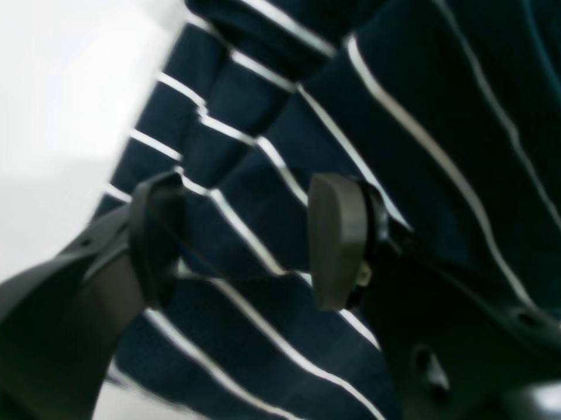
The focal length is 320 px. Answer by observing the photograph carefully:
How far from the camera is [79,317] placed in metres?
0.065

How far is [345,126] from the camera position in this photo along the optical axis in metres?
0.125

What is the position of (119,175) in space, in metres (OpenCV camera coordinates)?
(-0.074, -0.016, 0.141)

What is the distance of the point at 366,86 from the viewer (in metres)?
0.118

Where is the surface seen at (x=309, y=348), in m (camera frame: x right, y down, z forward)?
(0.013, 0.064, 0.147)

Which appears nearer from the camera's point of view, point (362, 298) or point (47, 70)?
point (362, 298)

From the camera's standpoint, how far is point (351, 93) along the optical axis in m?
0.120

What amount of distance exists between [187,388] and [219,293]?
0.167 ft

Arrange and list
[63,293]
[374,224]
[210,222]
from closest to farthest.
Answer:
[63,293] < [374,224] < [210,222]

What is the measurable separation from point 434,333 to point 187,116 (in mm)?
119

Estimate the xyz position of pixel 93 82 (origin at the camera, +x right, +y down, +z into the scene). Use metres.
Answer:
(-0.084, -0.057, 0.136)

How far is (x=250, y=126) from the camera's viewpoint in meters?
0.133

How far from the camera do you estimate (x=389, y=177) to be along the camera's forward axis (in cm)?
13.1

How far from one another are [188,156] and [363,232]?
0.277 feet

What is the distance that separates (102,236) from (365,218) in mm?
69

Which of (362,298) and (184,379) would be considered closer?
(362,298)

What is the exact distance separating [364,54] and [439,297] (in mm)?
86

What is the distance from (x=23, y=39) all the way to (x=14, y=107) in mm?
29

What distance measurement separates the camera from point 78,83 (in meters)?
0.135

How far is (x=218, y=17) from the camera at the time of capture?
4.87 inches

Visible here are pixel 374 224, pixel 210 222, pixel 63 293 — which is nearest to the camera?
pixel 63 293

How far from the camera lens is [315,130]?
4.91 inches

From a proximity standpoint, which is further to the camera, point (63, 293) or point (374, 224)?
point (374, 224)
